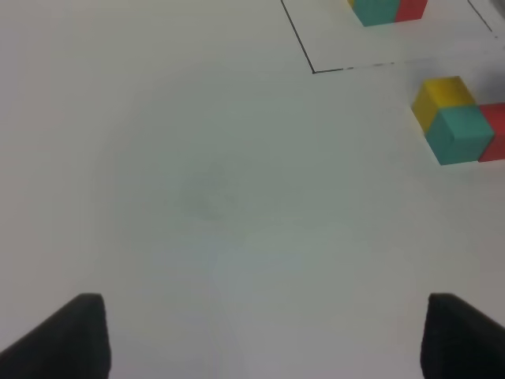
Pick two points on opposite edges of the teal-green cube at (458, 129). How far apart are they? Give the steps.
Actual size ≈ 5.2 cm
Edge pixels: (456, 107), (463, 161)
Size in pixels = √((463 - 456)² + (161 - 107)²) = 54 px
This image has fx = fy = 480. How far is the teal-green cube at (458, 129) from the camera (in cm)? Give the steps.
Depth = focal length · actual size / size in pixels = 480 · 5.2 / 54 = 46.2 cm
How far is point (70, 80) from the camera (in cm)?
51.4
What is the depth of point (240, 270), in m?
0.39
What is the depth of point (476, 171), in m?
0.47
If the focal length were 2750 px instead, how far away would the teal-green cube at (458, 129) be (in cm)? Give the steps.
Depth = focal length · actual size / size in pixels = 2750 · 5.2 / 54 = 264.8 cm
